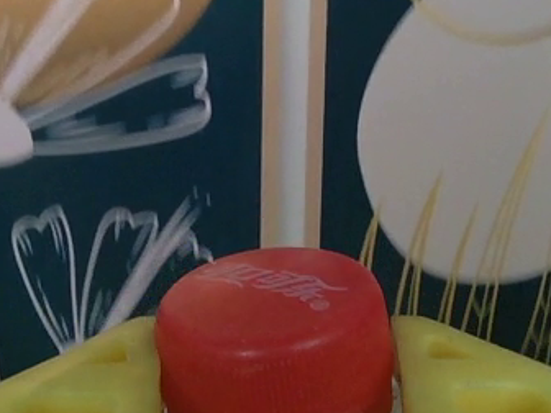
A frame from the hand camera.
fingertip-to-red cap at (274, 343) displacement - 0.1 cm left / 1.8 cm up / 1.4 cm back.
